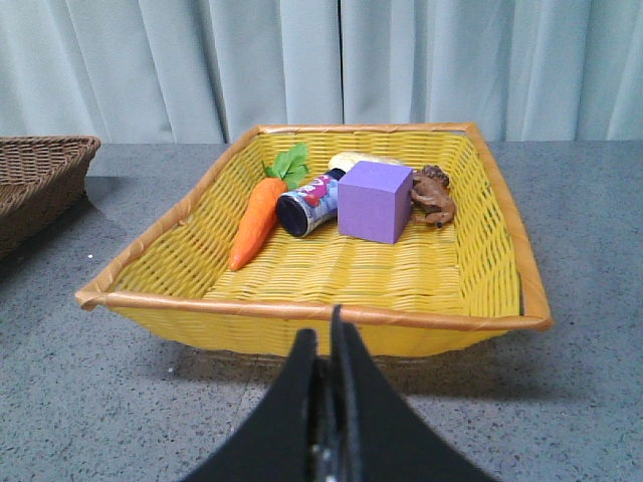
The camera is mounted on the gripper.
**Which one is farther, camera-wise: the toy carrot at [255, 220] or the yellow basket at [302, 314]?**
the toy carrot

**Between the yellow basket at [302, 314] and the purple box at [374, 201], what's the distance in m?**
0.205 m

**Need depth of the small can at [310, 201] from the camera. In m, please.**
0.495 m

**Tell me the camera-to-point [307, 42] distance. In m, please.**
0.698 m

